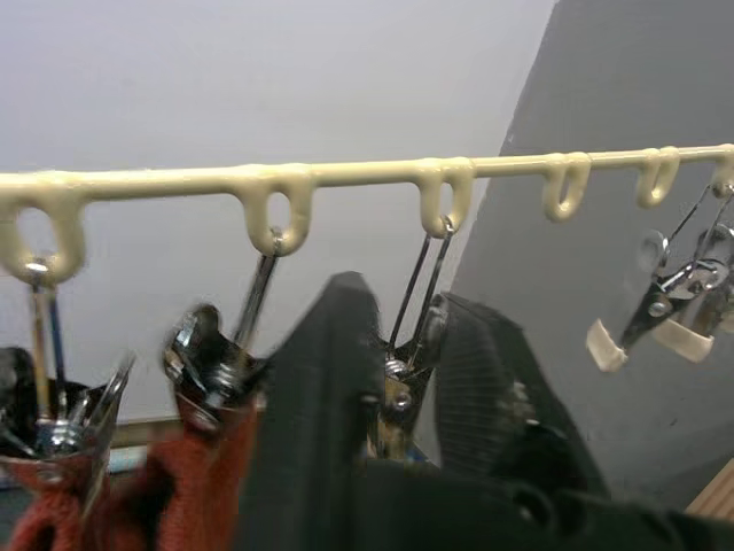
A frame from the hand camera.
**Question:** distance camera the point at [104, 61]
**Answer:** Approx. 0.638 meters

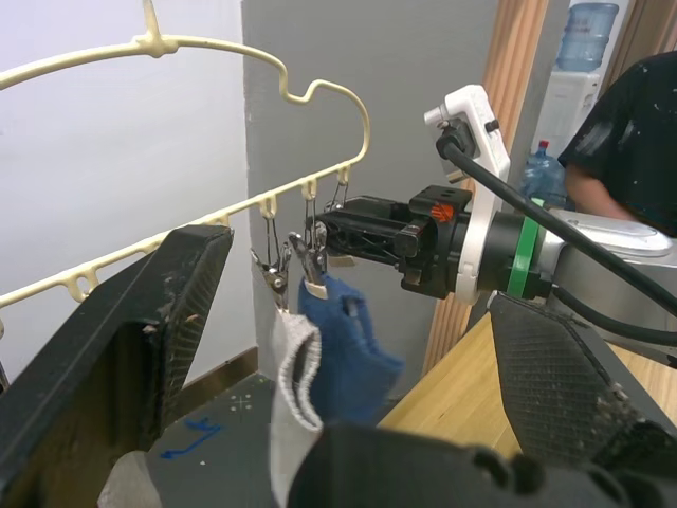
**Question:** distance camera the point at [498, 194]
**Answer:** Approx. 0.189 meters

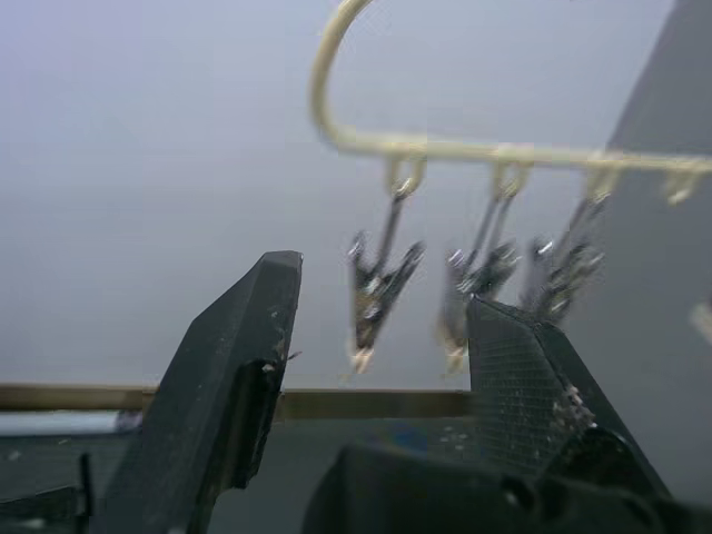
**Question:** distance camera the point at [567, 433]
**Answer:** Approx. 0.068 meters

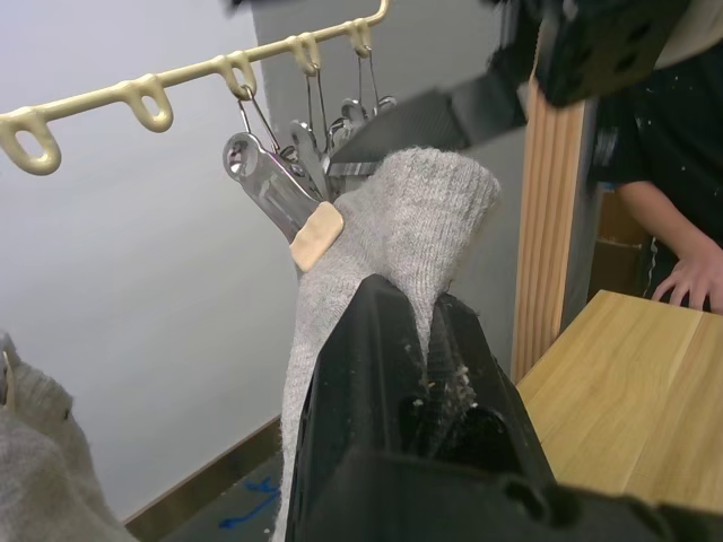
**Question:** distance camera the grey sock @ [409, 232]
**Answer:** Approx. 0.086 meters

